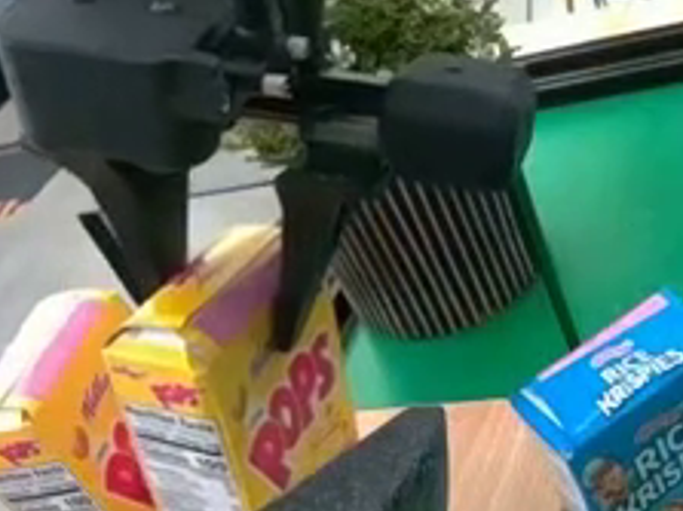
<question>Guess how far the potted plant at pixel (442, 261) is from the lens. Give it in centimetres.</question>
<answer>Close to 55.3 cm.</answer>
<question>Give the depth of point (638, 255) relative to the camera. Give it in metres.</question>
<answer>Maybe 0.562 m.</answer>
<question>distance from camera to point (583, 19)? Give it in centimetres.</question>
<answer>Approximately 84.5 cm.</answer>
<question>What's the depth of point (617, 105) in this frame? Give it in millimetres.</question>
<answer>Looks like 713 mm.</answer>
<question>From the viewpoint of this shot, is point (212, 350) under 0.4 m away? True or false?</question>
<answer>true</answer>
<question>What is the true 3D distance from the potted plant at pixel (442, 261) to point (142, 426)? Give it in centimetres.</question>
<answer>Roughly 25.3 cm.</answer>
